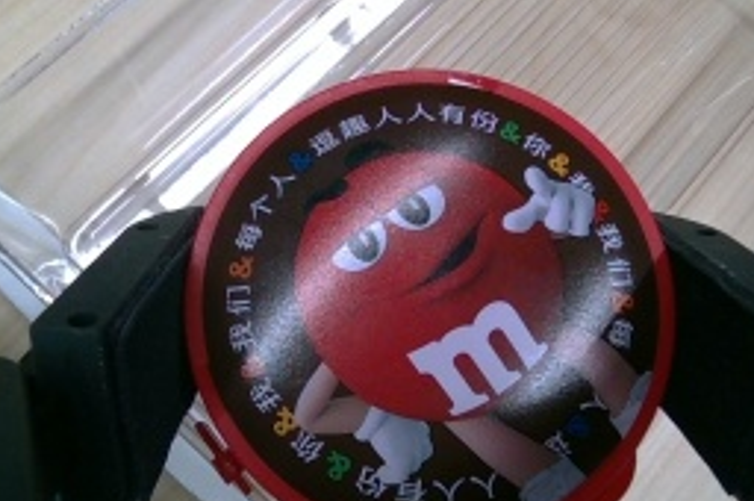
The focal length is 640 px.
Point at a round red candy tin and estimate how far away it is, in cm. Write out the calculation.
Position in the image: (431, 278)
Opposite edges: (187, 312), (670, 312)
Size in pixels = 670 - 187 = 483 px
True size: about 6.3 cm
Depth = focal length * true size / size in pixels = 640 * 6.3 / 483 = 8.3 cm
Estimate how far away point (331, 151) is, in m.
0.087
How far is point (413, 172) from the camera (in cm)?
8.5
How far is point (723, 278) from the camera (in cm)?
8.2
